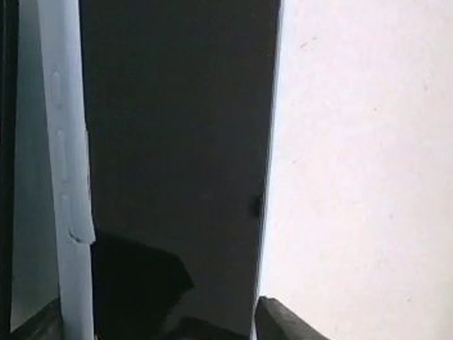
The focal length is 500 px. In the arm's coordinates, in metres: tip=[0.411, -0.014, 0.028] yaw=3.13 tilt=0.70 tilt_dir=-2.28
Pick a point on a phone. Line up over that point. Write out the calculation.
Phone: pixel (180, 10)
Where the gripper would land: (164, 304)
Error right in the image ≈ 0.002 m
Error up in the image ≈ 0.079 m
Image right, in the arm's axes = (cos(yaw), sin(yaw)) = (cos(3.13), sin(3.13)) = (-1.000, 0.012)
Image up, in the arm's axes = (-sin(yaw), cos(yaw)) = (-0.012, -1.000)
Move = error right × image right + error up × image up = 0.002 × (-1.000, 0.012) + 0.079 × (-0.012, -1.000) = (-0.003, -0.079) m
Goal = tip + move = (0.411, -0.014) + (-0.003, -0.079) = (0.408, -0.093) m
Length of the move = √((-0.003)² + (-0.079)²) = 0.079 m
Lined up before the move (within 0.02 m)? 0.079 ≥ 0.02, so no
